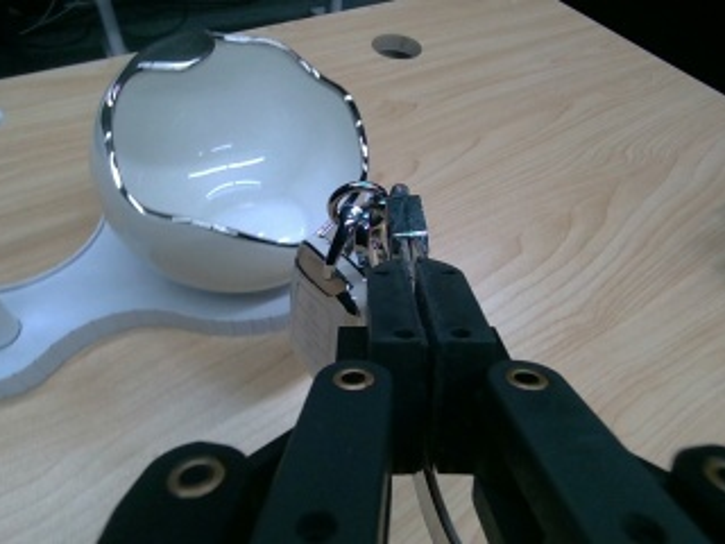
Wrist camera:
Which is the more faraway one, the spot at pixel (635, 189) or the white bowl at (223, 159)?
The spot at pixel (635, 189).
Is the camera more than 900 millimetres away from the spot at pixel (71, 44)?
Yes.
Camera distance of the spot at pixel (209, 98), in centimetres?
Around 27.4 centimetres.
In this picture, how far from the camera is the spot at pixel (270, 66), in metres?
Around 0.271 metres.
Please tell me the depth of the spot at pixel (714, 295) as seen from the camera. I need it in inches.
Around 12.5 inches.
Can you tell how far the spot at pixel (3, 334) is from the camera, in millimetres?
Around 235 millimetres.
